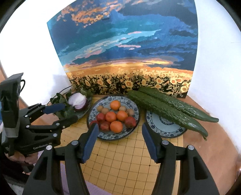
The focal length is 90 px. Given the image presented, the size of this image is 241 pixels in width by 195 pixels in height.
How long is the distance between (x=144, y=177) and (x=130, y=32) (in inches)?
14.17

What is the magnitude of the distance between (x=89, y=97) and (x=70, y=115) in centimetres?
10.7

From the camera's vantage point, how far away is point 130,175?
167mm

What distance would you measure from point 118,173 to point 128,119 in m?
0.146

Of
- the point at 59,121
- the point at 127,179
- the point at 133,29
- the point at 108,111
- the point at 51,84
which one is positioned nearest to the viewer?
the point at 59,121

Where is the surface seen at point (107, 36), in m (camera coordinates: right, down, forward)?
(-0.036, -0.178, 0.209)

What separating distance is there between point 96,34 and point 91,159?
35.3 cm

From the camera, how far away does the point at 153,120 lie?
255mm

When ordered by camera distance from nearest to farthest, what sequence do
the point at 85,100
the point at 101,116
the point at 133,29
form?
the point at 133,29 < the point at 101,116 < the point at 85,100

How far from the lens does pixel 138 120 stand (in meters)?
0.248

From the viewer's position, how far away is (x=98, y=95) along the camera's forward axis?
390 mm

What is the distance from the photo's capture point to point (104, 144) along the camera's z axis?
238mm

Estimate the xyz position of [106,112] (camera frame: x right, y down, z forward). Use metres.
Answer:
(-0.045, 0.038, 0.282)

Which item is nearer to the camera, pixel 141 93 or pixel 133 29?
pixel 133 29

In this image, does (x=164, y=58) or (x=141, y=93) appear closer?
(x=164, y=58)

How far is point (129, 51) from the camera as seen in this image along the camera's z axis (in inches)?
9.11

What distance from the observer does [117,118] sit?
0.266 m

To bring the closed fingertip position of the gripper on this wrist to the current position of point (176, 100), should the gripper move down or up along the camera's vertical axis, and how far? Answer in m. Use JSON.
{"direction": "up", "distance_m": 0.037}

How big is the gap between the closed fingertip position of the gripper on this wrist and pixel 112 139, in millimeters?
126

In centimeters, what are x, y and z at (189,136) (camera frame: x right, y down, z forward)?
(20.0, 10.4, 19.9)

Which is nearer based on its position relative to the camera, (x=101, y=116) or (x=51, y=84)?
(x=101, y=116)

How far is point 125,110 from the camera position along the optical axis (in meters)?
0.275

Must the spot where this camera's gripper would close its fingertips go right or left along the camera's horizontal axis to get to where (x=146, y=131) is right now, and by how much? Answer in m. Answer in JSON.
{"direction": "right", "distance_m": 0.027}

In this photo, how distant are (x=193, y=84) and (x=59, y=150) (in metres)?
0.367

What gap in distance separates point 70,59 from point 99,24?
180 millimetres

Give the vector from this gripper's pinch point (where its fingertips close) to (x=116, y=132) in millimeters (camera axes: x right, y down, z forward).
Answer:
(-12, 49, 107)

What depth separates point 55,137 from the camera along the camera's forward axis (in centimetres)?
10.1
